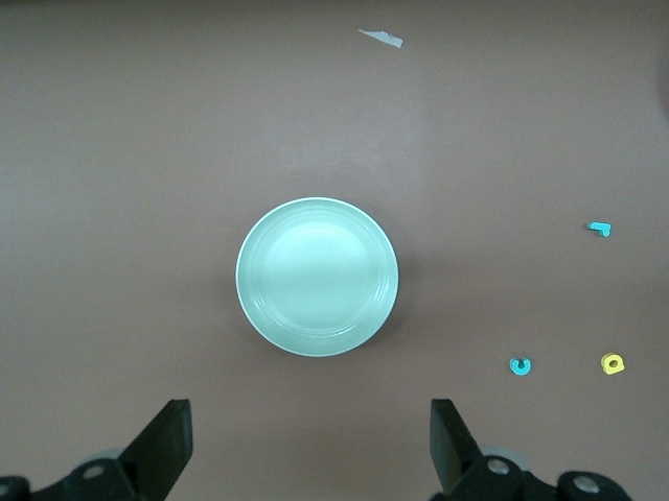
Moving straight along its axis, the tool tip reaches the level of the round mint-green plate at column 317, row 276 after 354 mm.
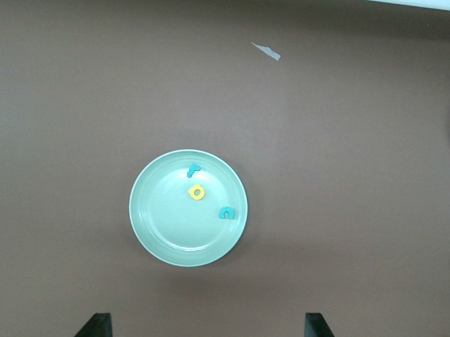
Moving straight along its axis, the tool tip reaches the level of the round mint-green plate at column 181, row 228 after 406 mm.
